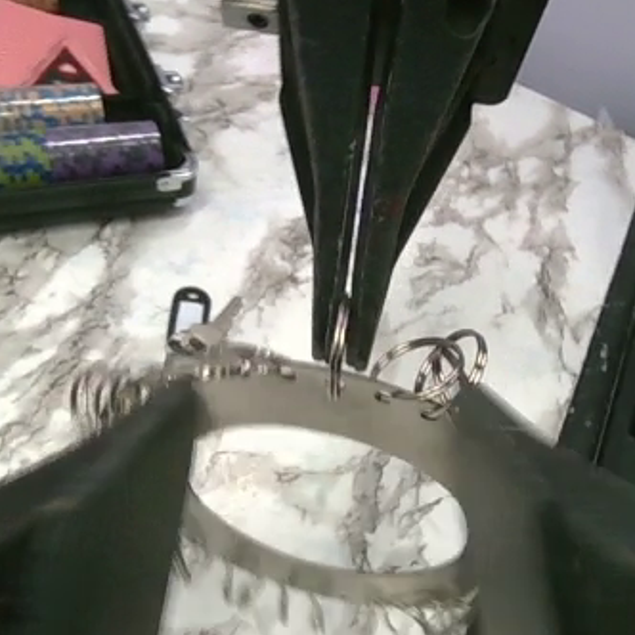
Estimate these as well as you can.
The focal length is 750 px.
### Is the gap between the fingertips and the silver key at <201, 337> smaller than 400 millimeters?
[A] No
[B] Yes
B

